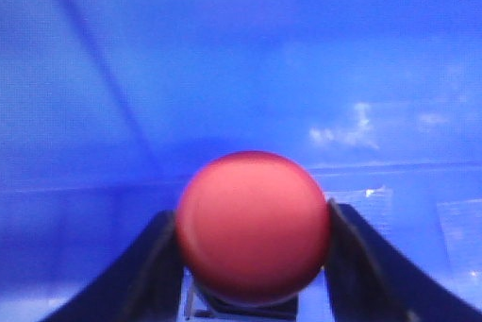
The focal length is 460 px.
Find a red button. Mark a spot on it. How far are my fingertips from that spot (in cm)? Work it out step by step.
Where the fingertips would meet: pixel (257, 243), depth: about 11.7 cm
Red button: pixel (253, 216), depth: about 10.2 cm
Forward = object depth - fingertip depth = 10.2 - 11.7 = -1.5 cm
Right of the fingertips: about -0.1 cm
Down from the fingertips: about -1.0 cm
Total distance = sqrt(forward^2 + right^2 + down^2) = sqrt((-1.5)^2 + (-0.1)^2 + (-1.0)^2) = 1.8 cm
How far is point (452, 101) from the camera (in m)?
0.151
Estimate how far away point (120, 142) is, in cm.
16.4
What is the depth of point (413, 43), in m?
0.123
